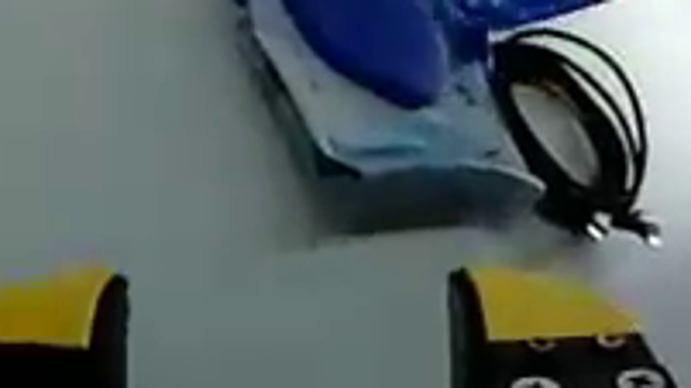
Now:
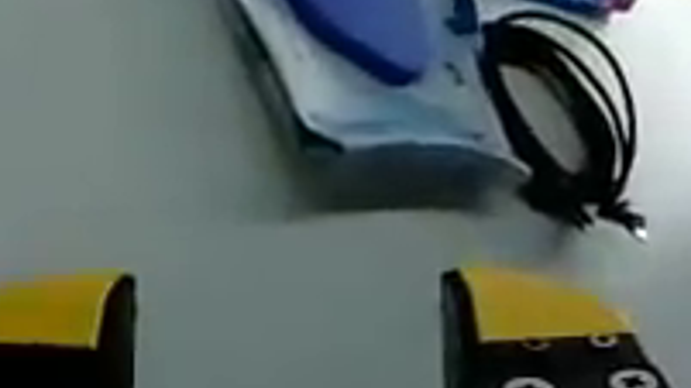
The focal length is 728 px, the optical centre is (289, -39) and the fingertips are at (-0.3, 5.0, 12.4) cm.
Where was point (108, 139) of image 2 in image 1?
[130, 175]
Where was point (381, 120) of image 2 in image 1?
[397, 145]
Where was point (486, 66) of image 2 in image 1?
[497, 86]
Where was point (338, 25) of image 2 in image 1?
[352, 54]
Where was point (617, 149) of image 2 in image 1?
[628, 160]
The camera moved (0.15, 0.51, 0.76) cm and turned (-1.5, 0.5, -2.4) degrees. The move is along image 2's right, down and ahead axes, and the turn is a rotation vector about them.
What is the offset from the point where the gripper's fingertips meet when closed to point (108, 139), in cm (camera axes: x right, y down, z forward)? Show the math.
In image 1: (130, 175)
Lens distortion: small
With the camera's turn undone = (130, 175) rotated by (1.5, -0.5, 2.4) degrees = (116, 148)
Shift in y = 148 - 139 = 9 px, too small to triangulate
Depth by eye ≈ 20.2 cm
Right of the camera ≈ -5.3 cm
Down from the camera ≈ 5.2 cm
Offset = (right, down, depth) - fingertips = (-5.3, 5.2, 20.2) - (-0.3, 5.0, 12.4) = (-5.0, 0.2, 7.8) cm
Would the fingertips close on that exact spot? no
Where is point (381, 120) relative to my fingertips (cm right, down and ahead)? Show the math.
In image 1: (397, 145)
Lens distortion: small
With the camera's turn undone = (397, 145) rotated by (1.5, -0.5, 2.4) degrees = (383, 129)
Shift in y = 129 - 120 = 9 px, too small to triangulate
Depth by eye ≈ 25.7 cm
Right of the camera = (x - centre x) × depth / focal length = (381 - 289) × 25.7 / 728 = 3.2 cm
Down from the camera = (y - centre y) × depth / focal length = (120 - (-39)) × 25.7 / 728 = 5.6 cm
Offset = (right, down, depth) - fingertips = (3.2, 5.6, 25.7) - (-0.3, 5.0, 12.4) = (3.5, 0.6, 13.3) cm
Would the fingertips close on that exact spot? no
